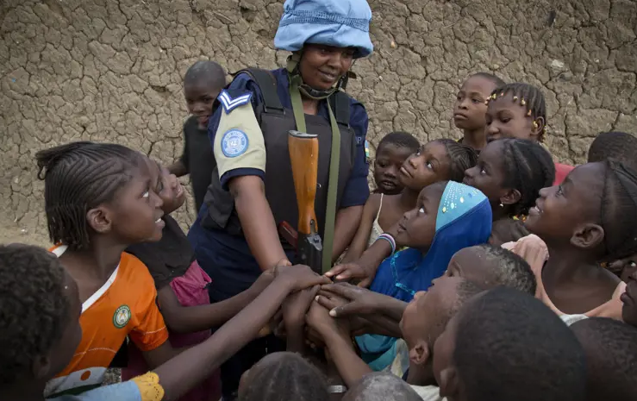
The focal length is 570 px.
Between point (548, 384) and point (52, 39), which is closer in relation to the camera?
point (548, 384)

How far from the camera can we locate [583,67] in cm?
437

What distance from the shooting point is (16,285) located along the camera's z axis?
1.17 meters

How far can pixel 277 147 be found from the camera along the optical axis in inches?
85.0

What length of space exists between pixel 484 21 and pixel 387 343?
3268mm

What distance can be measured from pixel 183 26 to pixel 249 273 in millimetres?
2809

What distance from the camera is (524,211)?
230 cm

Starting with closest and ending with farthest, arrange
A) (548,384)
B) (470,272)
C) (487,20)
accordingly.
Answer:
1. (548,384)
2. (470,272)
3. (487,20)

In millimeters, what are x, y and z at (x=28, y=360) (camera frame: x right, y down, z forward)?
(-597, 328, 1172)

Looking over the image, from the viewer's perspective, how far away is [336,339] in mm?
1721

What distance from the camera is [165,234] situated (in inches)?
76.9

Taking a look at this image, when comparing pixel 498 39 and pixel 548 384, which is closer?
pixel 548 384

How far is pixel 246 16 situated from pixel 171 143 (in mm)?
1176

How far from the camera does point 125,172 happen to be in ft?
5.34

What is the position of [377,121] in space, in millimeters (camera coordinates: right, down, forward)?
(472, -638, 4550)

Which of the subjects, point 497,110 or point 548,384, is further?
point 497,110

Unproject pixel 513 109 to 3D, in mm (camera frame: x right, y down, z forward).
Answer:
(965, -448, 2786)

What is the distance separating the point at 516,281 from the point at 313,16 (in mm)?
1150

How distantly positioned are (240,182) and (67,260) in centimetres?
65

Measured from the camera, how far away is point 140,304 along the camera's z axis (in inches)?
64.6

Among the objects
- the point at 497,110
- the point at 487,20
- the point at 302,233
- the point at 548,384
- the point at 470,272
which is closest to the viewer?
the point at 548,384

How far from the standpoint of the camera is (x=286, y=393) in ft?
3.62

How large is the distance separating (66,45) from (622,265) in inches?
165
